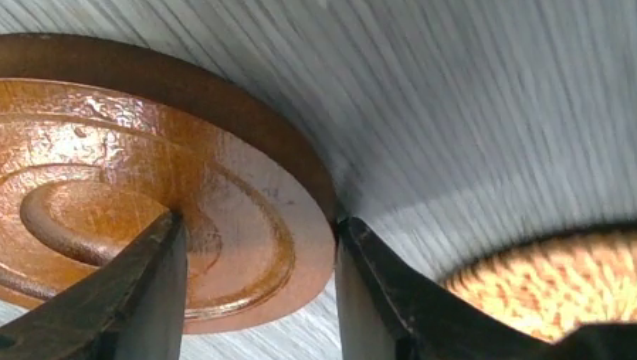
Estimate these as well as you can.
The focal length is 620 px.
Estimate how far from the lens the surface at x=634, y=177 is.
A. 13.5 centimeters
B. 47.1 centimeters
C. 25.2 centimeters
A
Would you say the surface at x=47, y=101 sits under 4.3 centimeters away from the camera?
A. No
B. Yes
A
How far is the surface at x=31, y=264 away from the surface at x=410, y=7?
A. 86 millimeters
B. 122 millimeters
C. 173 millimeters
B
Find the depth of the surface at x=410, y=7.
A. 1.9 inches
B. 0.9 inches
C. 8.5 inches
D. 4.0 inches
D
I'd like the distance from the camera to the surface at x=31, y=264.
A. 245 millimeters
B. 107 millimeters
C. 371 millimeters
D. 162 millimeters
D
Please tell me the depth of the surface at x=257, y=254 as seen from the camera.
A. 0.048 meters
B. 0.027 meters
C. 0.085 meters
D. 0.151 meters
D
